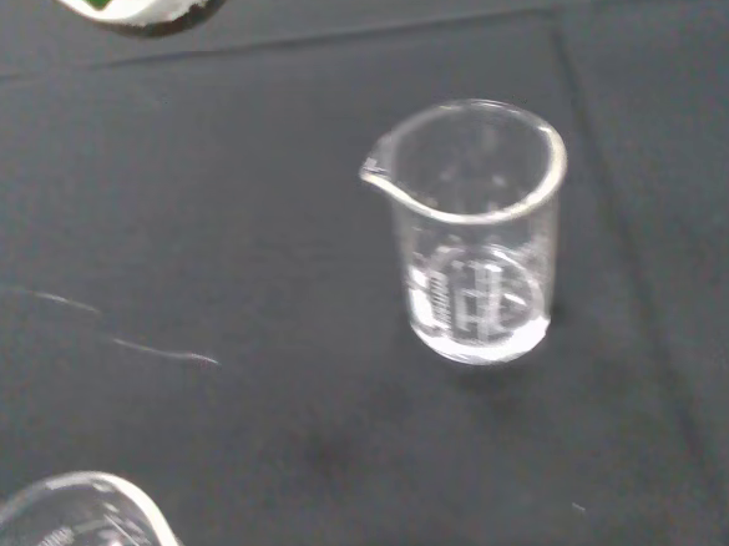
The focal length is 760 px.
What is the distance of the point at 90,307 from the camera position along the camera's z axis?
0.404m

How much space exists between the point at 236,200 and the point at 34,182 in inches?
5.40

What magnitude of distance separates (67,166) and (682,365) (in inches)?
14.67

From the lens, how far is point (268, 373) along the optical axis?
0.360m

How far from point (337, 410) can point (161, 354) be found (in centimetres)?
9.7

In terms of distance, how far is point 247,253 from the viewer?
412mm

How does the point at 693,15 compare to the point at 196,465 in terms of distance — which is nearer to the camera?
the point at 196,465

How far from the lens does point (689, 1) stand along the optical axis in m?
0.502

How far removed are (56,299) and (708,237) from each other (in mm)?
336

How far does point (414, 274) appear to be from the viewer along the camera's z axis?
32.4 centimetres

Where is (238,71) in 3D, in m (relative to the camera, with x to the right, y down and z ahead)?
(-0.086, -0.138, 0.522)

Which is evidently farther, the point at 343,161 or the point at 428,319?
the point at 343,161

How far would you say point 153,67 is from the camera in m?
0.539

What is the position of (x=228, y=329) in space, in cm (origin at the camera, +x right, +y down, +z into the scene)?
(-6.8, 2.8, 38.1)

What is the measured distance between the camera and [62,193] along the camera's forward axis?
0.465m

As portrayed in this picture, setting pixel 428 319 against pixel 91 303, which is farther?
pixel 91 303

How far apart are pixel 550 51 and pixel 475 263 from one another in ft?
0.803

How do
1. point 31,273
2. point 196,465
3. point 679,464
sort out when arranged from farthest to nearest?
1. point 31,273
2. point 196,465
3. point 679,464

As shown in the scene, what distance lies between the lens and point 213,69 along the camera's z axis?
529 mm

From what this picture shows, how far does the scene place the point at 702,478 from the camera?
0.301m

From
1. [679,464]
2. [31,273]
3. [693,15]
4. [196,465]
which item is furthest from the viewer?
[693,15]

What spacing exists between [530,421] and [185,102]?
317 millimetres

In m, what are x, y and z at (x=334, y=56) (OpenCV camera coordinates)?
(-0.020, -0.147, 0.518)
